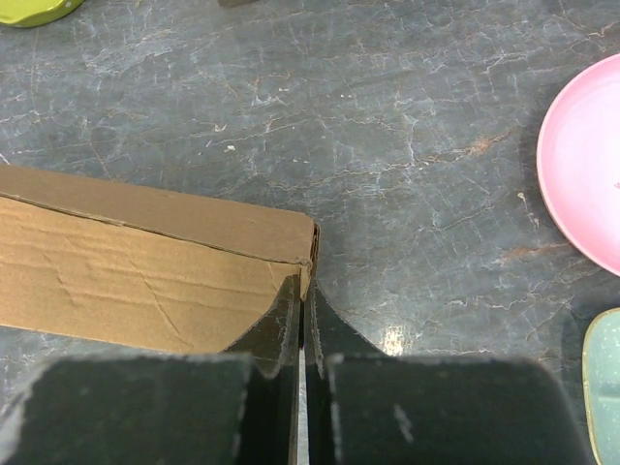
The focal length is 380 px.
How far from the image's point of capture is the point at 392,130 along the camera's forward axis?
0.349m

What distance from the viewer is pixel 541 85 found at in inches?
13.37

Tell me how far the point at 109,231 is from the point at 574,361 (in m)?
0.346

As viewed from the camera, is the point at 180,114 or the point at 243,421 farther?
the point at 180,114

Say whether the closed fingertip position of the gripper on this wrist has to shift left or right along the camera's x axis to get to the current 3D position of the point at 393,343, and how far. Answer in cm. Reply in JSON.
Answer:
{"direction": "right", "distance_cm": 7.4}

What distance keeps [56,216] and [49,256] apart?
0.017 metres

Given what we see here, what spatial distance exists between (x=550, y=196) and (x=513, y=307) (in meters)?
0.096

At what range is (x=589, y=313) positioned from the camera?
0.305 metres

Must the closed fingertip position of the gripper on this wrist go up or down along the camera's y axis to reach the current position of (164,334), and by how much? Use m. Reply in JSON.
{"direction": "down", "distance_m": 0.020}

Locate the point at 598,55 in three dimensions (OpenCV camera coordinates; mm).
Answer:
(261, -160, 338)

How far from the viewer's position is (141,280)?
0.155 m

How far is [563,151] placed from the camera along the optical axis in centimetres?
31.5

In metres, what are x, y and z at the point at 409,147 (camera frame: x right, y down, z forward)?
(0.092, -0.078, 0.344)

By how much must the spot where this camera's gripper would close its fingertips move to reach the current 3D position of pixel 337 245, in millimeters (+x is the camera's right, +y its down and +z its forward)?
(28, -10, 188)

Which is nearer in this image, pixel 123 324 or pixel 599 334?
pixel 123 324

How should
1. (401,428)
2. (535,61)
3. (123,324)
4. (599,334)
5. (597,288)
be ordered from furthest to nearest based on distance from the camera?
(535,61) > (597,288) > (599,334) > (123,324) > (401,428)

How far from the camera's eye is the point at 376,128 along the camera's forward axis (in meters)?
0.351

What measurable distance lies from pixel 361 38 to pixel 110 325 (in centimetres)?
34.0

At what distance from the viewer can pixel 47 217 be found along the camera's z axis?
157 millimetres

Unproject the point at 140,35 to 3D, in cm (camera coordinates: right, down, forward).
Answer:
(-17.7, -21.0, 39.7)

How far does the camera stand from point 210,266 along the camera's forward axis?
5.96 inches

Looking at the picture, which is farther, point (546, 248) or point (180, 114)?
point (180, 114)

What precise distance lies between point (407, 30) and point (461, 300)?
10.21 inches

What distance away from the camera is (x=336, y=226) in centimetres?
34.0

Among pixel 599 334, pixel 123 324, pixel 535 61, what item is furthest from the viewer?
pixel 535 61

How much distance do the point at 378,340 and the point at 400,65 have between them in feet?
0.837

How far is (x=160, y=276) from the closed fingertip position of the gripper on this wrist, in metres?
0.059
